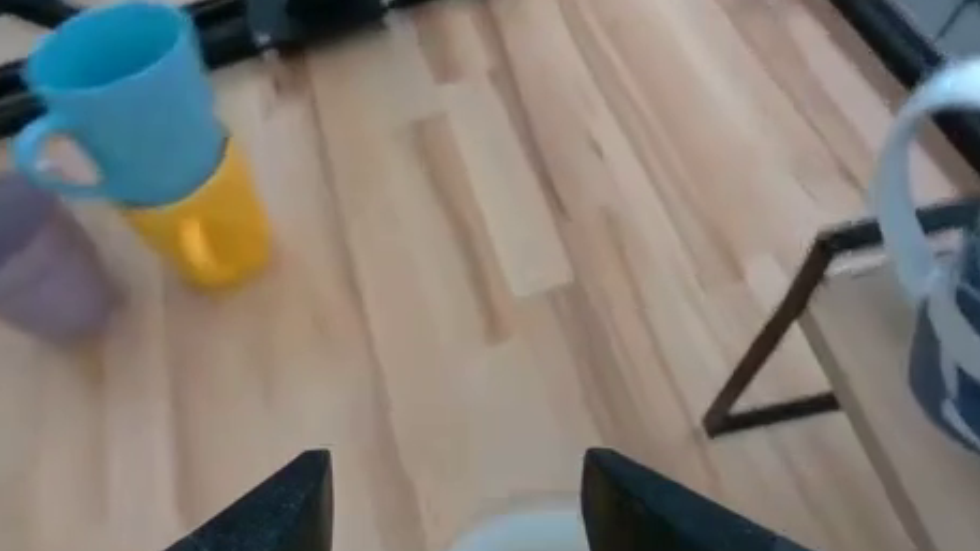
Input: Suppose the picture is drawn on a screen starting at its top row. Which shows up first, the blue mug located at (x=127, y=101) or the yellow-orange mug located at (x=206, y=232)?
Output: The blue mug
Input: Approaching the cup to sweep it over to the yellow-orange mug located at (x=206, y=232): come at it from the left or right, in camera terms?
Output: Left
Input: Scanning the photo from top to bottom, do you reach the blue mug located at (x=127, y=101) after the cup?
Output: No
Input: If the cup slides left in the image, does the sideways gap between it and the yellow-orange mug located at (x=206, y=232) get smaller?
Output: No
